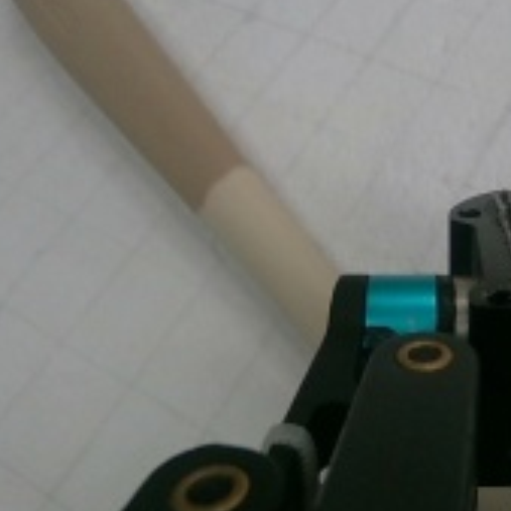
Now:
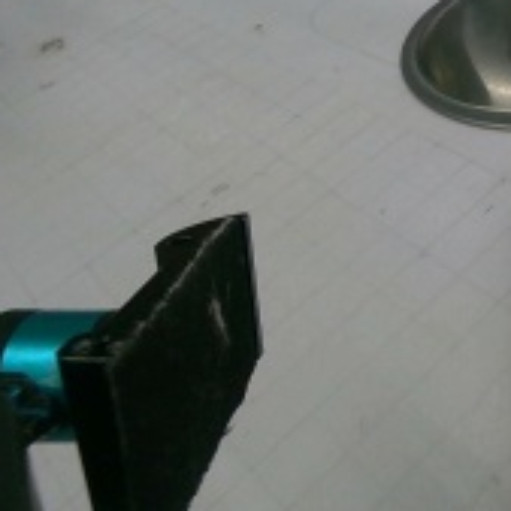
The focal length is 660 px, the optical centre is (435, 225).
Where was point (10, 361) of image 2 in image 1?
on the gripper
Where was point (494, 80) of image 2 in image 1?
out of view
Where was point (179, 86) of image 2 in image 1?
out of view
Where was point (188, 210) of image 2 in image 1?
out of view
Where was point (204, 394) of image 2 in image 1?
on the gripper
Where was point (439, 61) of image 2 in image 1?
out of view
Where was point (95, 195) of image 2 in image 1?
out of view
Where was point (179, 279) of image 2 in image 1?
on the gripper
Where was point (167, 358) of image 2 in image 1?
on the gripper
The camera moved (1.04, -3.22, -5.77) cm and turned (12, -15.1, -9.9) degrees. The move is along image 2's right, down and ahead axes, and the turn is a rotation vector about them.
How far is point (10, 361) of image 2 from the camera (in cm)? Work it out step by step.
Match in image 1: it moves with the camera, so can't triangulate
Depth by eye ~ 7.2 cm
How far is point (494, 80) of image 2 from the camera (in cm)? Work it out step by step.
Match in image 1: out of view, so can't triangulate
Depth by eye ~ 30.9 cm
